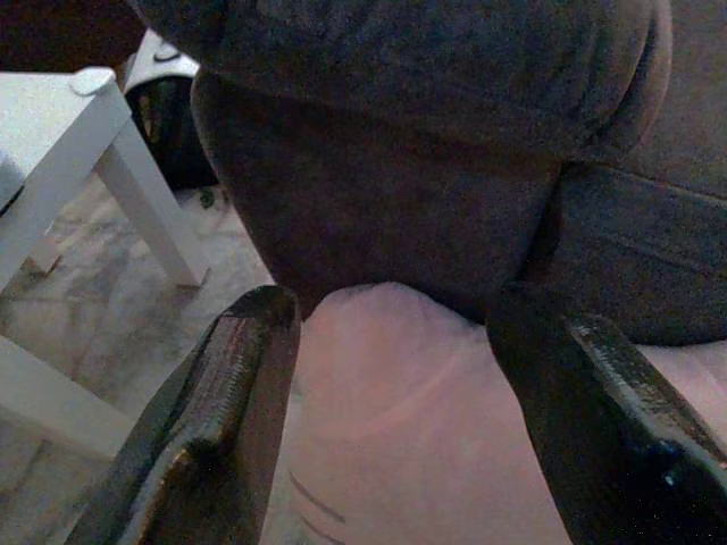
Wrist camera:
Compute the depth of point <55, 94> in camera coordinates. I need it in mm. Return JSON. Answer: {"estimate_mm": 497}
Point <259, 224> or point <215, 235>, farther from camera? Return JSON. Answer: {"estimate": "point <215, 235>"}
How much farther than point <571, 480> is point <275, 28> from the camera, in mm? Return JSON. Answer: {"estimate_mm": 113}
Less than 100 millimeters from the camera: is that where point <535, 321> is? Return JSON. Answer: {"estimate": true}
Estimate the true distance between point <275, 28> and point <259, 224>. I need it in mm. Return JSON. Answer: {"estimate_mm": 184}
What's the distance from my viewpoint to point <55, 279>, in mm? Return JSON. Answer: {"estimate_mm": 823}
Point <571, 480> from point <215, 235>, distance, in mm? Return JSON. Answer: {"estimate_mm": 848}
